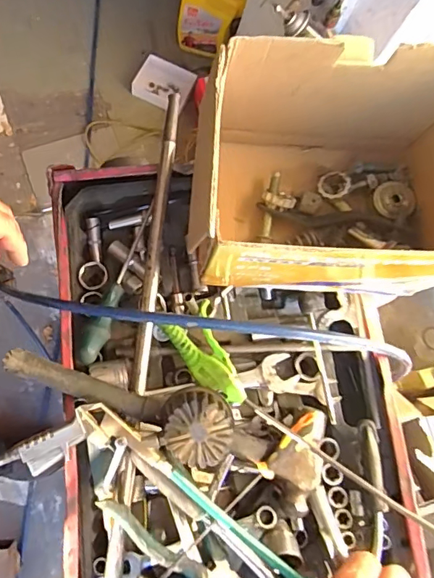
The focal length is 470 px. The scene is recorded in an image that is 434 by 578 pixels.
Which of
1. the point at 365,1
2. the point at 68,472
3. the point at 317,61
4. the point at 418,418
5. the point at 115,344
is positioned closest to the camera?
the point at 317,61

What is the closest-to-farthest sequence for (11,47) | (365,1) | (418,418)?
(365,1) → (418,418) → (11,47)

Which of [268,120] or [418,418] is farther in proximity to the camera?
[418,418]

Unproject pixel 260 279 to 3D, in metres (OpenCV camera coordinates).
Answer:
(0.042, -0.013, 0.526)

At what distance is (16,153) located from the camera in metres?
1.36

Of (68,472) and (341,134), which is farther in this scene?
(341,134)

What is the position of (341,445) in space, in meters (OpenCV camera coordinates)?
(0.134, 0.174, 0.582)

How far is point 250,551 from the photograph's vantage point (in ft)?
1.69

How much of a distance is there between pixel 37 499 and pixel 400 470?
3.236 feet

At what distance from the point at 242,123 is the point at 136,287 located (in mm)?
232

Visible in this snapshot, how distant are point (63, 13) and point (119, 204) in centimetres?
126.0

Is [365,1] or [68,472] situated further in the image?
[365,1]

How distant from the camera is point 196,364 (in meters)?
0.54

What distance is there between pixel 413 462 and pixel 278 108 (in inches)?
38.22

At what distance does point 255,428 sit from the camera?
573 millimetres

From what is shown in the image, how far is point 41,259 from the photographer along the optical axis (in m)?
1.30

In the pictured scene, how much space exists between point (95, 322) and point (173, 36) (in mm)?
1330

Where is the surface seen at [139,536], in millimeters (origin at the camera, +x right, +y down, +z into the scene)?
(-82, 246, 485)

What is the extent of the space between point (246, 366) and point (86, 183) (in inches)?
11.82

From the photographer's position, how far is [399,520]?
1.899 feet

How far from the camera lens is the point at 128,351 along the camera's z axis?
0.56 metres

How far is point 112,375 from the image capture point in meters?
0.53

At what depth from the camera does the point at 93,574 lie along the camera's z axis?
0.51m
